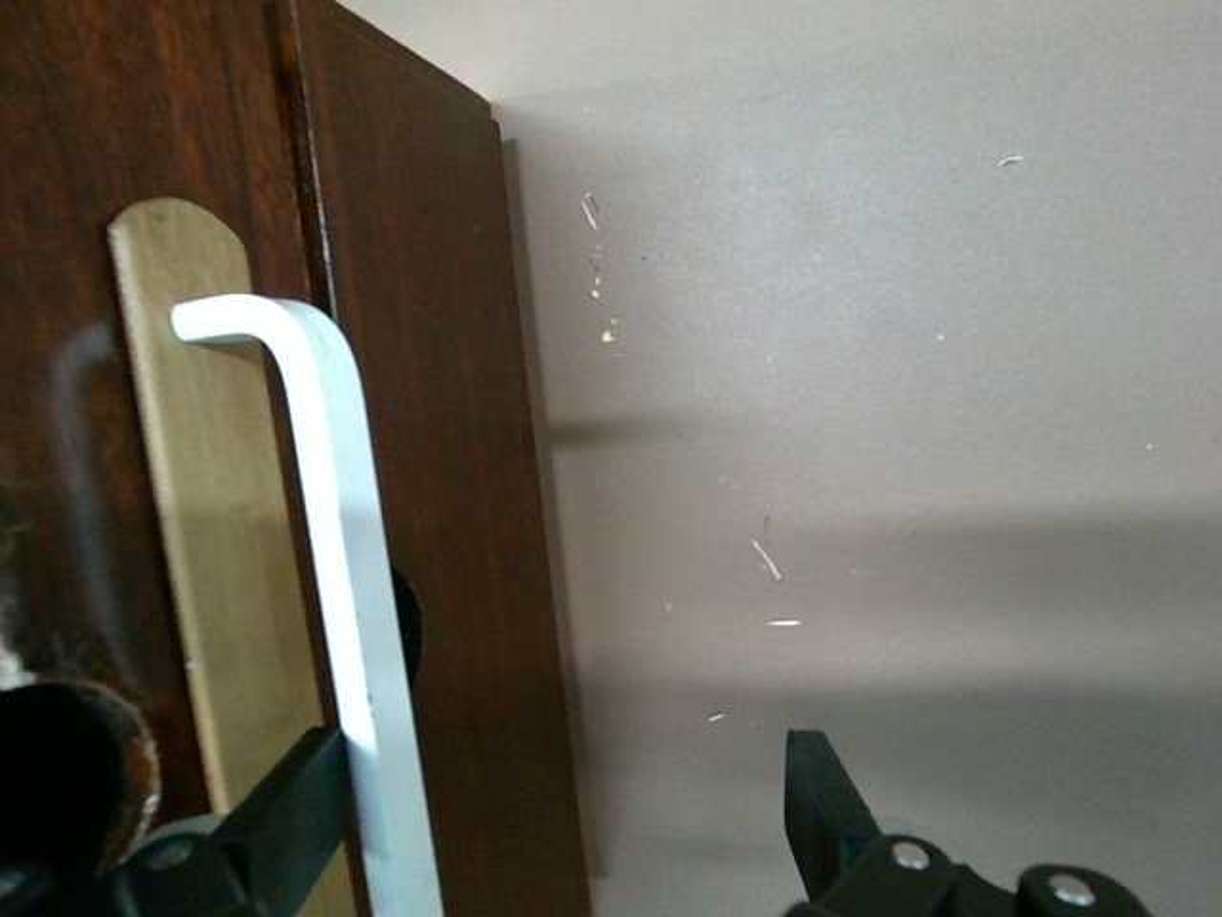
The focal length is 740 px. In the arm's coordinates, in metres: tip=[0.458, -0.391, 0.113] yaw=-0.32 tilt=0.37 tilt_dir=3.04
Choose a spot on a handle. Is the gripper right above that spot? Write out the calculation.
Handle: at (350, 558)
Going straight down, the gripper lands at: (703, 582)
Offset right in the image ≈ -0.029 m
Offset up in the image ≈ 0.049 m
Image right, in the arm's axes = (cos(yaw), sin(yaw)) = (cos(-0.32), sin(-0.32)) = (0.949, -0.315)
Image up, in the arm's axes = (-sin(yaw), cos(yaw)) = (0.315, 0.949)
Move = offset right · image right + offset up · image up = -0.029 · (0.949, -0.315) + 0.049 · (0.315, 0.949) = (-0.012, 0.056) m
Goal = tip + move = (0.458, -0.391) + (-0.012, 0.056) = (0.446, -0.335) m
Length of the move = √((-0.012)² + 0.056²) = 0.057 m
Lined up (within 0.02 m)? 0.057 ≥ 0.02, so no
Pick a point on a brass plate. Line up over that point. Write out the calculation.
Brass plate: at (191, 478)
Going straight down, the gripper lands at: (703, 582)
Offset right in the image ≈ -0.060 m
Offset up in the image ≈ 0.064 m
Image right, in the arm's axes = (cos(yaw), sin(yaw)) = (cos(-0.32), sin(-0.32)) = (0.949, -0.315)
Image up, in the arm's axes = (-sin(yaw), cos(yaw)) = (0.315, 0.949)
Move = offset right · image right + offset up · image up = -0.060 · (0.949, -0.315) + 0.064 · (0.315, 0.949) = (-0.037, 0.080) m
Goal = tip + move = (0.458, -0.391) + (-0.037, 0.080) = (0.421, -0.311) m
Length of the move = √((-0.037)² + 0.080²) = 0.088 m
Lined up to begin with (within 0.02 m)? 0.088 ≥ 0.02, so no
